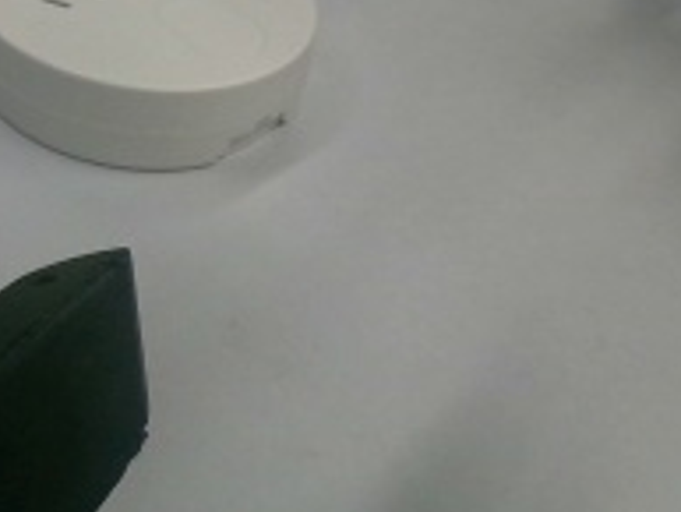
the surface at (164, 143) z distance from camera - 214 mm.
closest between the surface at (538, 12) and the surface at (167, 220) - The surface at (167, 220).
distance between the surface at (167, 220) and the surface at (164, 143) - 21 mm.
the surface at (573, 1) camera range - 351 mm.
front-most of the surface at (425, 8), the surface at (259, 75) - The surface at (259, 75).
